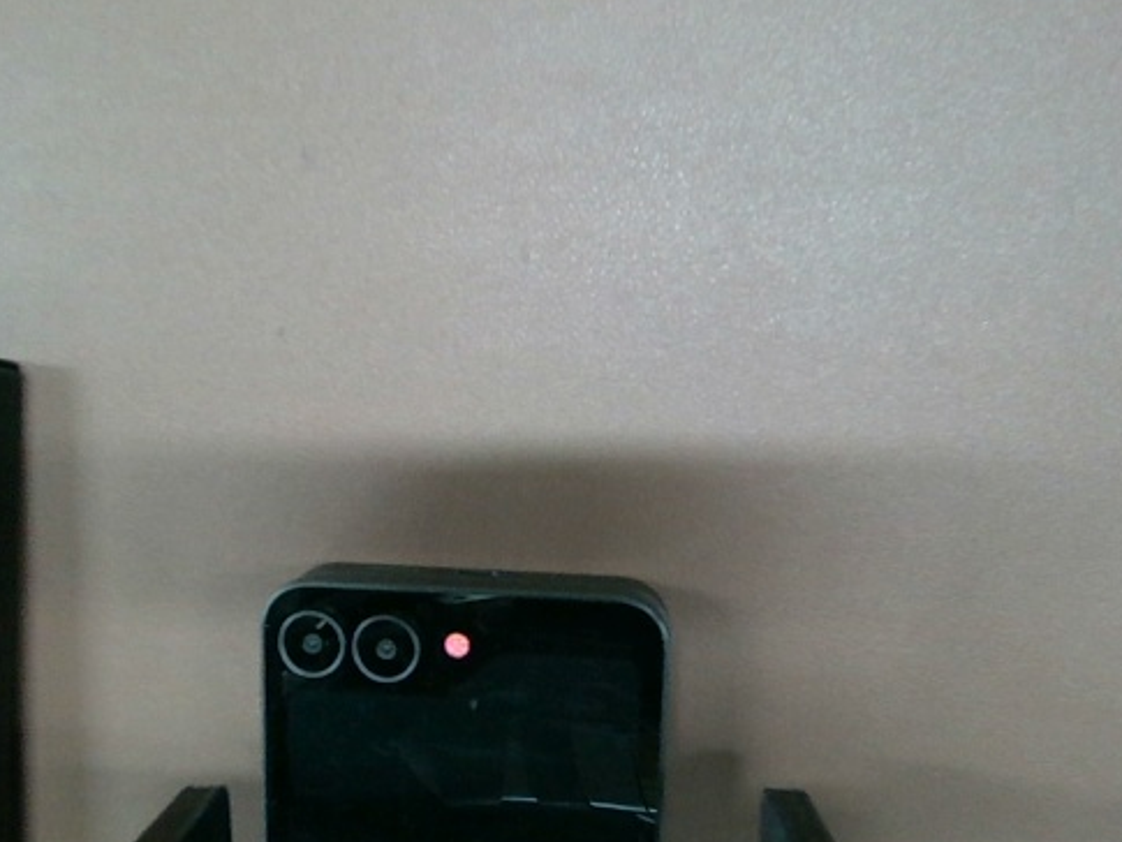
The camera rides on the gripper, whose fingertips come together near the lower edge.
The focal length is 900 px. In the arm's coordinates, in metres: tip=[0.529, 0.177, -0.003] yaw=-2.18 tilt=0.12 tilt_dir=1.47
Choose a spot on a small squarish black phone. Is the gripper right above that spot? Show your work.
Small squarish black phone: at (463, 820)
Going straight down, the gripper lands at: (496, 809)
Error right in the picture ≈ -0.004 m
Error up in the picture ≈ 0.002 m
Picture right, in the arm's axes = (cos(yaw), sin(yaw)) = (cos(-2.18), sin(-2.18)) = (-0.572, -0.820)
Picture up, in the arm's axes = (-sin(yaw), cos(yaw)) = (0.820, -0.572)
Move = error right * picture right + error up * picture up = -0.004 * (-0.572, -0.820) + 0.002 * (0.820, -0.572) = (0.004, 0.002) m
New position = tip + move = (0.529, 0.177) + (0.004, 0.002) = (0.533, 0.179) m
Length of the move = sqrt(0.004^2 + 0.002^2) = 0.004 m
Lined up (within 0.02 m)? 0.004 < 0.02, so yes
